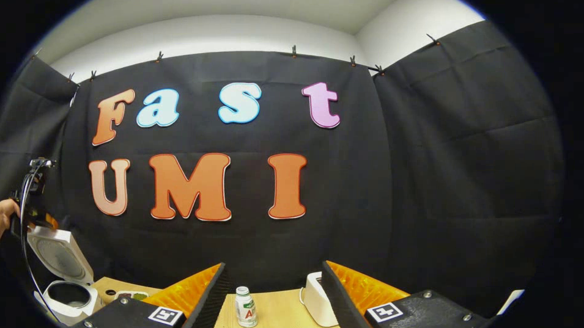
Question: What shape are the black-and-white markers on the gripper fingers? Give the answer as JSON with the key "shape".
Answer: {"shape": "square"}

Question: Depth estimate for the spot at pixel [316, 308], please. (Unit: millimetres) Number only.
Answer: 461

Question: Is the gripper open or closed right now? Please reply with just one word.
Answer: Open

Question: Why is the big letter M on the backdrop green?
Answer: It's not green; it's orange.

